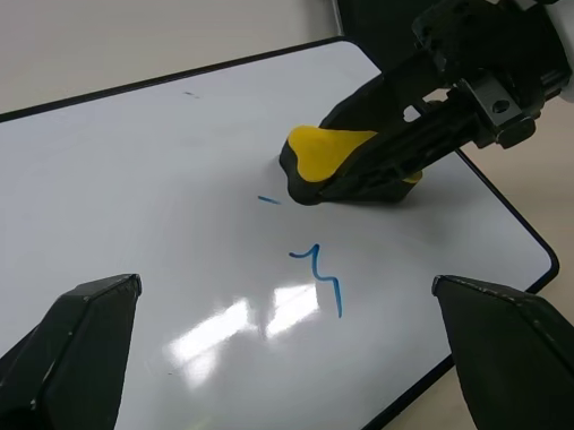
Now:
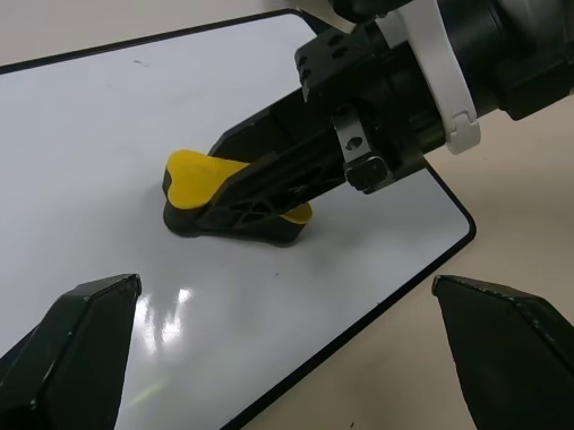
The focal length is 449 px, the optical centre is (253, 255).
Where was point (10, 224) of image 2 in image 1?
[161, 210]
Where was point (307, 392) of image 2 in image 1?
[444, 403]
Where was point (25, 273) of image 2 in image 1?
[174, 257]
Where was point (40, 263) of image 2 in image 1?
[187, 248]
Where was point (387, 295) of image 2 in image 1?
hidden
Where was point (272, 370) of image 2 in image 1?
[409, 376]
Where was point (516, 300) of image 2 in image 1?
on the gripper
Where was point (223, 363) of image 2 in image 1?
[360, 364]
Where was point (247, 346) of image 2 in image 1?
[383, 349]
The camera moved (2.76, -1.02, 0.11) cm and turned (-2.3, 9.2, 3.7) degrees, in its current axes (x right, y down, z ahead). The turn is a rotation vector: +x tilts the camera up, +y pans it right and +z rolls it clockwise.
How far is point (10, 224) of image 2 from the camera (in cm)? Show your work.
Match in image 1: (161, 210)
Lens distortion: small
Without the rotation = (161, 210) rotated by (2.3, -9.2, -3.7) degrees = (78, 198)
Shift in x = 78 - 10 = 68 px
Pixels from centre = 78 - 253 = -175 px
Depth = (focal length · move right - pixels from centre · move ahead) / shift = (449 · 2.76 - (-175) · 0.11) / 68 = (1239.24 - (-19.25)) / 68 = 1258.49 / 68 = 18.5 cm
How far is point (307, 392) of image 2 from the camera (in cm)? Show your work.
Match in image 1: (444, 403)
Lens distortion: small
Without the rotation = (444, 403) rotated by (2.3, -9.2, -3.7) degrees = (370, 366)
Shift in x = 370 - 307 = 63 px
Pixels from centre = 370 - 253 = 117 px
Depth = (focal length · move right - pixels from centre · move ahead) / shift = (449 · 2.76 - 117 · 0.11) / 63 = (1239.24 - 12.87) / 63 = 1226.37 / 63 = 19.5 cm
